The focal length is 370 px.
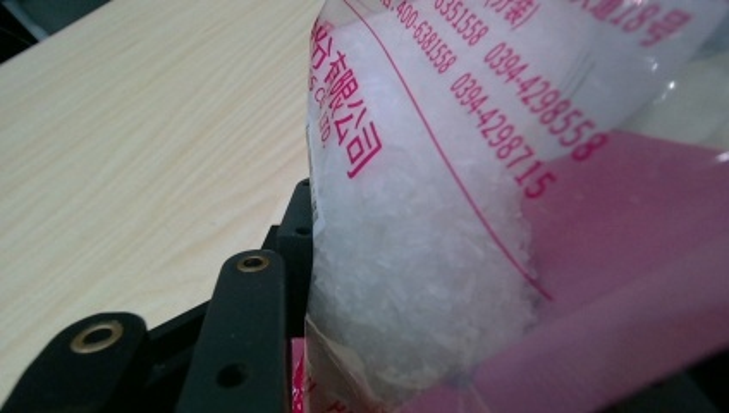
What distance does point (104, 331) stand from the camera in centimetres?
6.0

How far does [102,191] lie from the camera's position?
23.0cm

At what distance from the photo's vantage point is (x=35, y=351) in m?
0.176

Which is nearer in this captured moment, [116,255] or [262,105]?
[116,255]

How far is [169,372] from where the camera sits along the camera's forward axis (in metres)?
0.063

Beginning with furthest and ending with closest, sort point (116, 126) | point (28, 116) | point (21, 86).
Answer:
point (21, 86) → point (28, 116) → point (116, 126)

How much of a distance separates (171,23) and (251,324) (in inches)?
14.78

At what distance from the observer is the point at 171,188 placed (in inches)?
8.70

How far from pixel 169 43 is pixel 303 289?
0.325m

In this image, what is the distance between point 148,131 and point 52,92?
0.132 m

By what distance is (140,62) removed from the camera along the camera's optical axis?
312 mm

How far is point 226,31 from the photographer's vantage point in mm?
315

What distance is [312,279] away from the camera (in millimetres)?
84

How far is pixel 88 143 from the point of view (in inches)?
10.23

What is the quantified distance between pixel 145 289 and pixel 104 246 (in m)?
0.045

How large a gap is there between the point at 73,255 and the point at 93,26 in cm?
28.4

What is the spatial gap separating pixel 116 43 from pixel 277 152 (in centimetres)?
24.1

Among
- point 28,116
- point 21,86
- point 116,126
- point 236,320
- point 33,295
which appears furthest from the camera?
point 21,86

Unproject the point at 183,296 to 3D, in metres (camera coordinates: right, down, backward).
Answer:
(-0.087, 0.043, -0.178)

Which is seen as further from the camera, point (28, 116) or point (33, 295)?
point (28, 116)

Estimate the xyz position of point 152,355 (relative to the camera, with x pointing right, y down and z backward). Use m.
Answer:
(-0.036, 0.025, -0.063)

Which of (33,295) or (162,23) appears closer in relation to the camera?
(33,295)

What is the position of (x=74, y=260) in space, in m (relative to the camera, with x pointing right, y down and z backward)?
(-0.158, 0.029, -0.203)
